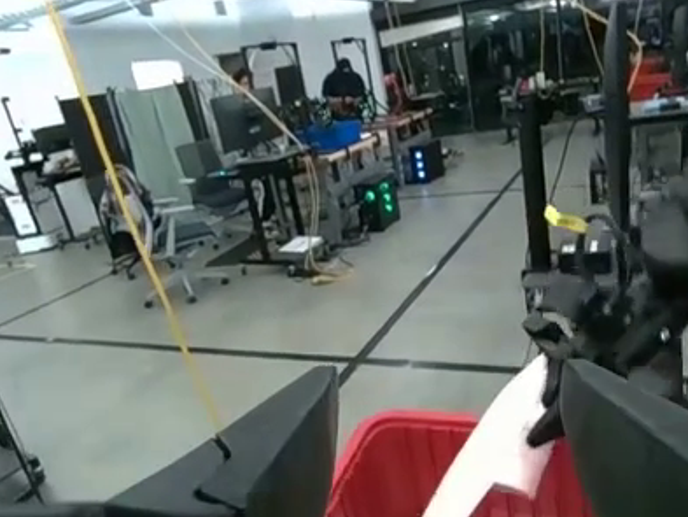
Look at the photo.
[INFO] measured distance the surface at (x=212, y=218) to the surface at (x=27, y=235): 2.8 metres
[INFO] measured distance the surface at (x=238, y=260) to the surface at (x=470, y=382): 3.0 metres
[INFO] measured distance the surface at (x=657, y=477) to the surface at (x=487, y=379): 2.8 metres
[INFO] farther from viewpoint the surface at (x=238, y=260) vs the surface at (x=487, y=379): The surface at (x=238, y=260)
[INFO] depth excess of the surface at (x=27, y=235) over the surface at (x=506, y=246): 2.3 metres
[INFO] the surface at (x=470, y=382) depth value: 2.7 metres
